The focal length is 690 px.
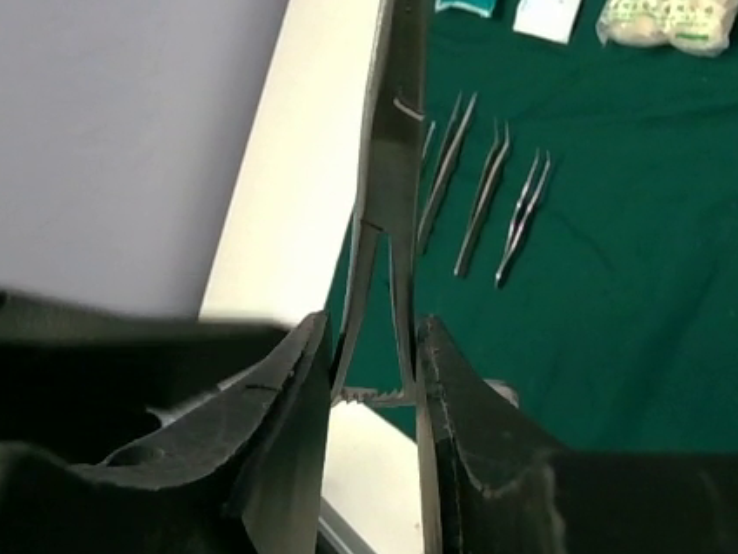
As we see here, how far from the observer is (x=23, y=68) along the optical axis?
0.666m

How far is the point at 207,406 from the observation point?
0.095 metres

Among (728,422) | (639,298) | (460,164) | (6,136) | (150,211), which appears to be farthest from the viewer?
(150,211)

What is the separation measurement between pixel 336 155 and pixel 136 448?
0.584 metres

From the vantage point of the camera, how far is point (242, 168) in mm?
780

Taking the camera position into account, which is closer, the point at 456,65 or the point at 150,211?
the point at 456,65

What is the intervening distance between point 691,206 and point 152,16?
0.579m

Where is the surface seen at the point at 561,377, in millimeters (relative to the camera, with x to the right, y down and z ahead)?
(124, 64, 438)

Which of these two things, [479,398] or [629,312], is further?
[629,312]

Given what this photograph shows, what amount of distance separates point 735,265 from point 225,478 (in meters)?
0.363

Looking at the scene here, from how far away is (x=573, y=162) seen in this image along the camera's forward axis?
0.446m

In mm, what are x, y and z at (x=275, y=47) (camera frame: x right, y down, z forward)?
(-103, -255, 754)

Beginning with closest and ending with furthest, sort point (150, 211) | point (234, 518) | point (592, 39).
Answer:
point (234, 518)
point (592, 39)
point (150, 211)

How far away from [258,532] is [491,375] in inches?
16.23

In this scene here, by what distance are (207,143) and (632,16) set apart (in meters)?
0.531

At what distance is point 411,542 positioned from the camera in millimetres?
524

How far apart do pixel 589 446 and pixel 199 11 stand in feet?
1.974

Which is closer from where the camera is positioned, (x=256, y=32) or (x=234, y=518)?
(x=234, y=518)

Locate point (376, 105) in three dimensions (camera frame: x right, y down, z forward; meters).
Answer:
(0.001, -0.030, 0.119)

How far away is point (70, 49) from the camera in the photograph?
683mm

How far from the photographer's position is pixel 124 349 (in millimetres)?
168

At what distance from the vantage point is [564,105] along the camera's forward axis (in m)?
0.455

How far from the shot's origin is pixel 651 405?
15.38 inches
